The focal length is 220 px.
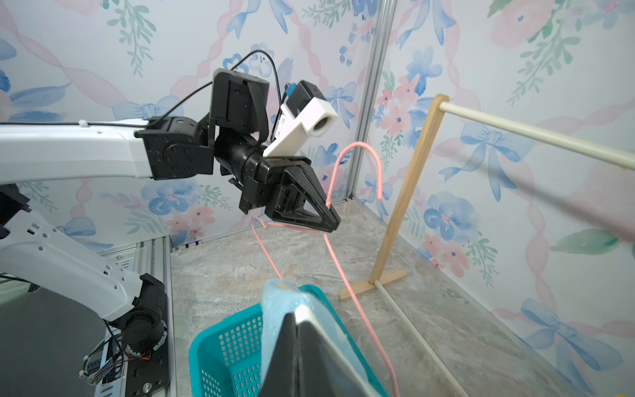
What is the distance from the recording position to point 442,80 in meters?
0.60

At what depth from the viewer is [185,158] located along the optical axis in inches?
10.77

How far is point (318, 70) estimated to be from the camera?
0.68 meters

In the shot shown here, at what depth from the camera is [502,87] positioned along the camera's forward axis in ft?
1.62

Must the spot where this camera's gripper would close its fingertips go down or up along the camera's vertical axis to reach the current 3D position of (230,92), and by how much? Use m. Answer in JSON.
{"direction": "up", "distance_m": 0.170}

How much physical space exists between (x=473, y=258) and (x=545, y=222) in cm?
18.2

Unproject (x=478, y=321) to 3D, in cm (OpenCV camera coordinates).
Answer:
(44.4, 29.1, 56.2)

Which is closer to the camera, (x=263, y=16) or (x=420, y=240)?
(x=263, y=16)

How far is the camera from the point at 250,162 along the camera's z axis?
0.807ft

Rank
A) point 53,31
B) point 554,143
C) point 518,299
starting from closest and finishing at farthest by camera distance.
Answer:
point 554,143
point 53,31
point 518,299

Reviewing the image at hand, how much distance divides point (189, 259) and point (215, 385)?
0.34 metres

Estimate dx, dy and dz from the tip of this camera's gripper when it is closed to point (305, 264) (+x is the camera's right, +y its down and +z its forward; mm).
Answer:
(5, 134, 576)

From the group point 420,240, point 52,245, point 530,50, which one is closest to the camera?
point 52,245

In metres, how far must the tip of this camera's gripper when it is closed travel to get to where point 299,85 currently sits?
0.21

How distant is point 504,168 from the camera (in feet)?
1.69

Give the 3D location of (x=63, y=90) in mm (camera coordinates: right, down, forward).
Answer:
(-489, -206, 452)

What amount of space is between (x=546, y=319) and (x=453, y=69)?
0.59 metres

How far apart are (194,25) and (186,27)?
0.061ft

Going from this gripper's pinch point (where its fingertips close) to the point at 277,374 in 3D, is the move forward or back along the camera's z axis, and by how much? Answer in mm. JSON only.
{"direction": "back", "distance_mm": 34}

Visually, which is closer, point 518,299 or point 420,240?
point 518,299

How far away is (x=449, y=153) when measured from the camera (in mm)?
617

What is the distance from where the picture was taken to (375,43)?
713 millimetres

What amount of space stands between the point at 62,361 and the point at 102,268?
267mm

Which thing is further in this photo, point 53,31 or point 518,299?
point 518,299

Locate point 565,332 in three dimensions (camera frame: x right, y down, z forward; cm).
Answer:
(56.2, 26.8, 47.7)

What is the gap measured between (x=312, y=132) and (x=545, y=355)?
73.3 cm

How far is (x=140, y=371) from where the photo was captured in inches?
16.80
